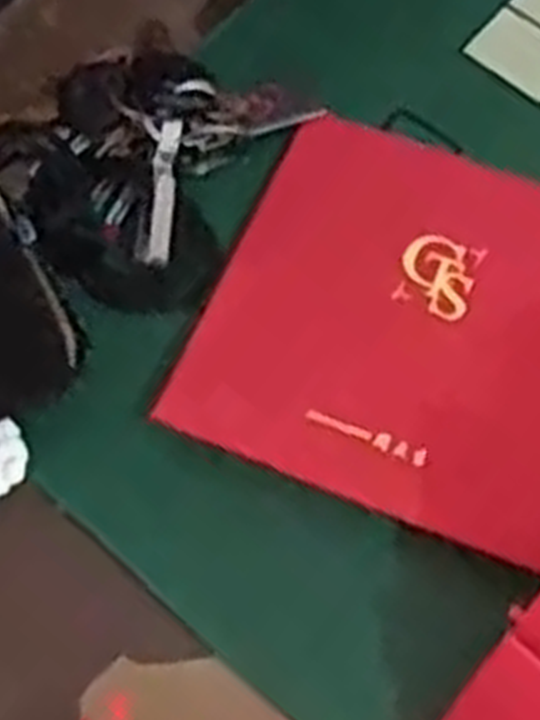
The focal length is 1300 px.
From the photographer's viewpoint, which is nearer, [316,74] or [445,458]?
[445,458]

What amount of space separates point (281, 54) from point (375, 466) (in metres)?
0.179

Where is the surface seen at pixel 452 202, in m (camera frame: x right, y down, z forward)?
(0.067, -0.058, 0.476)

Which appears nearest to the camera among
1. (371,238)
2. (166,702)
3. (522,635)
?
(522,635)

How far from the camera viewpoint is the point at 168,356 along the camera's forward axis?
17.99 inches

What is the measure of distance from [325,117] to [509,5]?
3.79 inches

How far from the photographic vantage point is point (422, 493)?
1.413 ft

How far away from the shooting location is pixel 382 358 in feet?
1.475

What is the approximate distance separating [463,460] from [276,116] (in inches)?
5.85

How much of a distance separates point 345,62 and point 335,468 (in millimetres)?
172

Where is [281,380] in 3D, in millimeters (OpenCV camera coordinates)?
(4, 6, 445)

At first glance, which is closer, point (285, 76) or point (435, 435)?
point (435, 435)

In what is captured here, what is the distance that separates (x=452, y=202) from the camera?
0.476 meters

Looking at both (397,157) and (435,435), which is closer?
(435,435)

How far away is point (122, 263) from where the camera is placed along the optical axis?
46.7 cm

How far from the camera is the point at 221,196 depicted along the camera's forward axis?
478 mm

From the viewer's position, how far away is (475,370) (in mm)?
449

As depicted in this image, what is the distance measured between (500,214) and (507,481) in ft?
0.337

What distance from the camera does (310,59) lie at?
0.514m

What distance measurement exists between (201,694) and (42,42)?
0.267 metres

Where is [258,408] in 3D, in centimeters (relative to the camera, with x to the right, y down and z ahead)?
(-0.4, 1.6, 44.3)

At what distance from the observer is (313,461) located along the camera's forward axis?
1.440ft

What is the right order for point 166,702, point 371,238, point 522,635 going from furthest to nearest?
point 371,238
point 166,702
point 522,635
